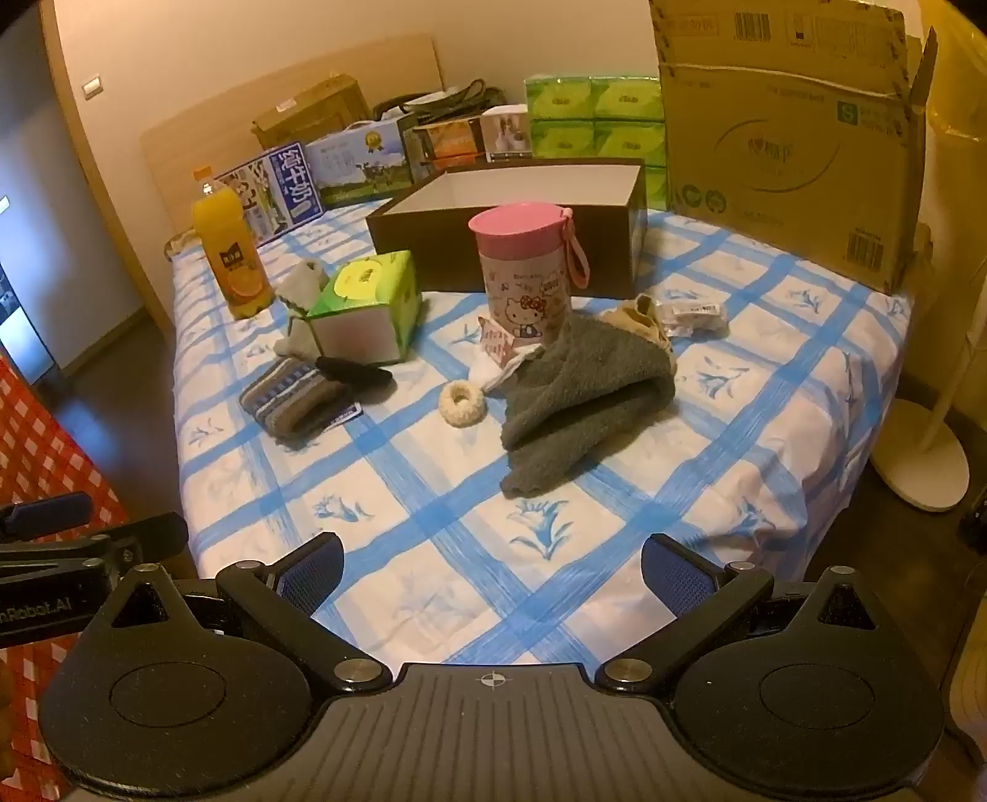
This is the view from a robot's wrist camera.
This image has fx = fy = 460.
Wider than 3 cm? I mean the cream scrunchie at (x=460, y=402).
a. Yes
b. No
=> a. Yes
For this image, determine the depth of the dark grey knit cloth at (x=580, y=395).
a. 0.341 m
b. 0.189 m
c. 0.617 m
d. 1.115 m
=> a. 0.341 m
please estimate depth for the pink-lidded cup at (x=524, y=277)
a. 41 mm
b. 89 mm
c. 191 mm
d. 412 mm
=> d. 412 mm
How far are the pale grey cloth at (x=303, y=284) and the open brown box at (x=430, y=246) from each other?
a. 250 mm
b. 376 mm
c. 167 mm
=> c. 167 mm
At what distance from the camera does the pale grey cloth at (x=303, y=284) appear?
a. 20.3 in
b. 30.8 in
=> a. 20.3 in
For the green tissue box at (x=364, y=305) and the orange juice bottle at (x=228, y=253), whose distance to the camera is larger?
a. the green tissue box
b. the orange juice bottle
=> b. the orange juice bottle
